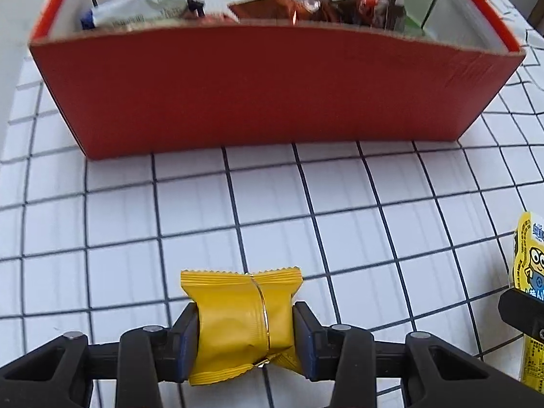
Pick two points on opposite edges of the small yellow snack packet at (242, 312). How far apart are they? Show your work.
Physical span: about 4.2 cm
Edge pixels: (241, 273), (244, 373)
Span in the image = sqrt((244 - 241)^2 + (373 - 273)^2) = 100 px
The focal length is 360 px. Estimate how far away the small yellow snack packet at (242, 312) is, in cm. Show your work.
Depth = focal length * physical span / span in the image = 360 * 4.2 / 100 = 15.1 cm
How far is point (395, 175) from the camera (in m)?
0.24
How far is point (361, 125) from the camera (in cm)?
22.5
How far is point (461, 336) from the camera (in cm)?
19.7
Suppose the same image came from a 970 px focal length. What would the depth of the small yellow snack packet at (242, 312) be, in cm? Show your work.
Depth = focal length * physical span / span in the image = 970 * 4.2 / 100 = 40.7 cm
